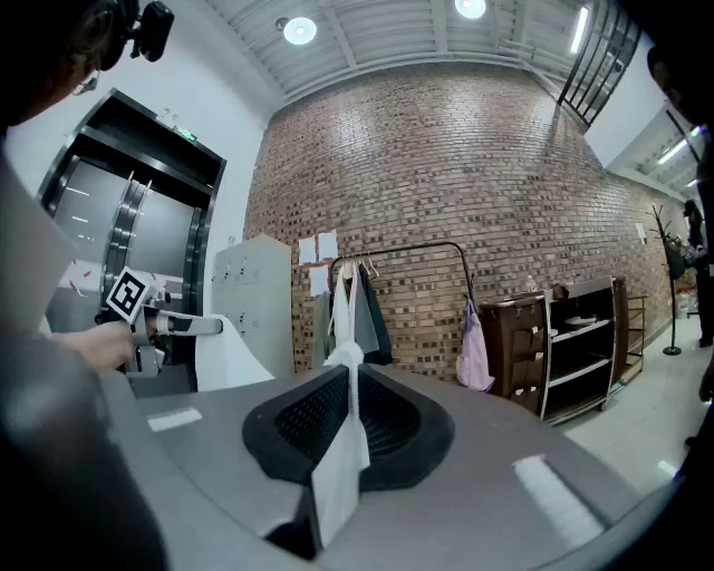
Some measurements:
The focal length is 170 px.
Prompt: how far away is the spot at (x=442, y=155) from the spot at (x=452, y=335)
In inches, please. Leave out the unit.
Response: 69.5

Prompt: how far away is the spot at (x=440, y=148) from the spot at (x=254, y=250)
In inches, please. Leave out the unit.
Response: 85.0

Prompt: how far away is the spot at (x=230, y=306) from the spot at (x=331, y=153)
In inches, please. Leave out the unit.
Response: 84.0

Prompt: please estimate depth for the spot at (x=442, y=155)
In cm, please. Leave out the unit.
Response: 140.2

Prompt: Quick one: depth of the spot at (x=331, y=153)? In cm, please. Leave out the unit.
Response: 182.1

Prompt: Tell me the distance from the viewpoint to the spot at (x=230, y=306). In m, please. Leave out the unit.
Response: 1.444

